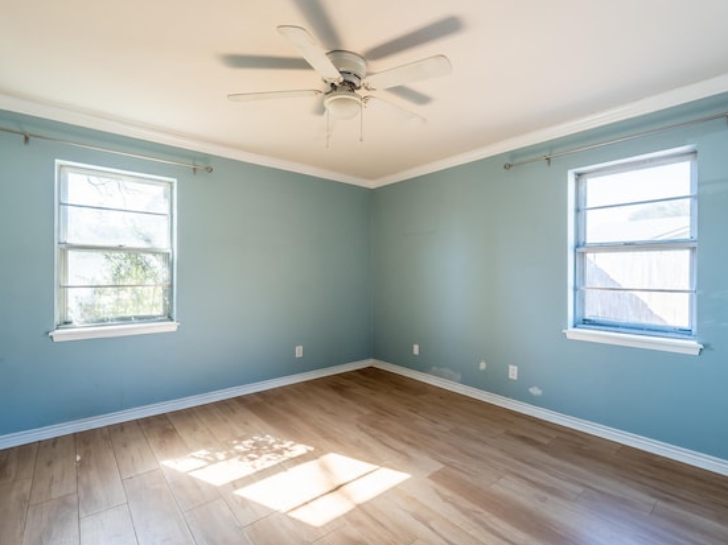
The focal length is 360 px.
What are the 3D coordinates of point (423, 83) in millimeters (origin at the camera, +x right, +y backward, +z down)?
(395, -2306, -1227)

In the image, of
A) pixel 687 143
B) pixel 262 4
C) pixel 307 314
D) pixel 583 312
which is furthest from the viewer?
pixel 307 314

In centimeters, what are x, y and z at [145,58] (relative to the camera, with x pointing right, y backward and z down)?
(-126, -218, -125)

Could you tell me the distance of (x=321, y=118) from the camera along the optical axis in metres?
2.88

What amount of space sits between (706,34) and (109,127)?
4.07 meters

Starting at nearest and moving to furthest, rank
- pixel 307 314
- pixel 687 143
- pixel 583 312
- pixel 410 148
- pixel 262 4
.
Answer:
pixel 262 4 < pixel 687 143 < pixel 583 312 < pixel 410 148 < pixel 307 314

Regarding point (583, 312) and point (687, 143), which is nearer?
point (687, 143)

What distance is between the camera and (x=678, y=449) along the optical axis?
2280 millimetres

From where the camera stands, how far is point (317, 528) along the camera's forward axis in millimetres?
1806

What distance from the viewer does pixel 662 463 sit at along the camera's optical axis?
2243 mm

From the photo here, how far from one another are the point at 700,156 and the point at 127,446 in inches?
176

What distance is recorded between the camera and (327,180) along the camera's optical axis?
442cm

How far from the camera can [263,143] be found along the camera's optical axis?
348cm

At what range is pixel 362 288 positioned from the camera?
4.76 metres

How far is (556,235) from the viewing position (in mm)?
2935

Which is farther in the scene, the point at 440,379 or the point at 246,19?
the point at 440,379

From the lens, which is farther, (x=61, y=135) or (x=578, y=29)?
(x=61, y=135)

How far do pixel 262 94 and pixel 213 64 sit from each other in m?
0.42

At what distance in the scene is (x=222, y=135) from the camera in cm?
331

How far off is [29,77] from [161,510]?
2783 mm

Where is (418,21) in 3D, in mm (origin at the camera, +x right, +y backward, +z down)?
(274, -1757, -1239)

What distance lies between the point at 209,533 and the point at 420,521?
1.05m

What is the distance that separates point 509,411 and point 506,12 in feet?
9.86
